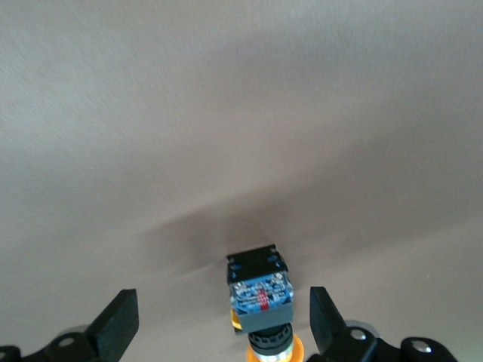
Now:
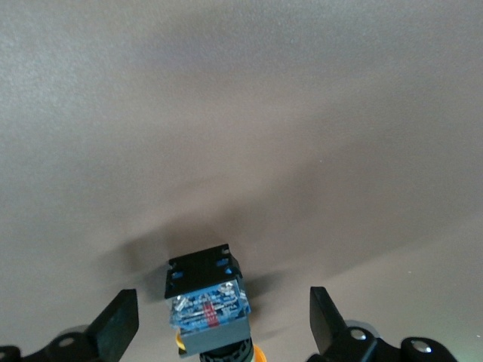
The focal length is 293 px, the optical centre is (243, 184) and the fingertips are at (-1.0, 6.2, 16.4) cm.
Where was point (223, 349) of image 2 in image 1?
[271, 330]
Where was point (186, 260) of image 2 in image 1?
[242, 256]
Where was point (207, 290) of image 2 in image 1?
[262, 279]
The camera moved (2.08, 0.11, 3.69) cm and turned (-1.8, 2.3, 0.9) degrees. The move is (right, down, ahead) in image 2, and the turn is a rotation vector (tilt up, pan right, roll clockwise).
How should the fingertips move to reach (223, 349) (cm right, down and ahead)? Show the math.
Match in image 1: (271, 330)
Lens distortion: small
Without the rotation = (271, 330) rotated by (1.8, -2.3, -0.9) degrees = (261, 318)
Parallax in x = 261 - 223 = 38 px
Pixels from centre = 261 - 243 = 18 px
Depth = (focal length * move right - pixels from centre * move ahead) / parallax = (293 * 2.08 - 18 * 3.69) / 38 = (609.44 - 66.42) / 38 = 543.02 / 38 = 14.3 cm
Right of the camera = (x - centre x) * depth / focal length = (223 - 243) * 14.3 / 293 = -1.0 cm
Down from the camera = (y - centre y) * depth / focal length = (349 - 184) * 14.3 / 293 = 8.1 cm
From the fingertips = (right, down, depth) - fingertips = (-1.0, 8.1, 14.3) - (-1.0, 6.2, 16.4) = (0.0, 1.9, -2.1) cm
Between the fingers? maybe
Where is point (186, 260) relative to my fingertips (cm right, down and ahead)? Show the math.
Match in image 1: (242, 256)
Lens distortion: small
Without the rotation = (242, 256) rotated by (1.8, -2.3, -0.9) degrees = (231, 246)
Parallax in x = 231 - 186 = 45 px
Pixels from centre = 231 - 243 = -12 px
Depth = (focal length * move right - pixels from centre * move ahead) / parallax = (293 * 2.08 - (-12) * 3.69) / 45 = (609.44 - (-44.28)) / 45 = 653.72 / 45 = 14.5 cm
Right of the camera = (x - centre x) * depth / focal length = (186 - 243) * 14.5 / 293 = -2.8 cm
Down from the camera = (y - centre y) * depth / focal length = (260 - 184) * 14.5 / 293 = 3.8 cm
From the fingertips = (right, down, depth) - fingertips = (-2.8, 3.8, 14.5) - (-1.0, 6.2, 16.4) = (-1.8, -2.4, -1.9) cm
Between the fingers? no
